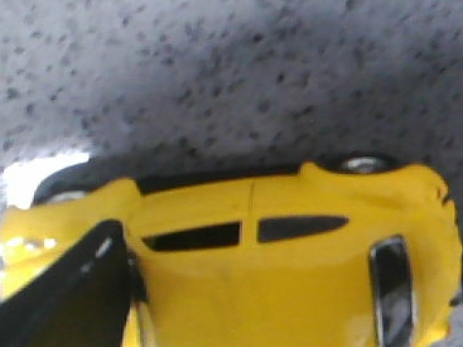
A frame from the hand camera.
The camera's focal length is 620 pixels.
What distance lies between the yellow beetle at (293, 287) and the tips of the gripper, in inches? Roughly 0.4 in
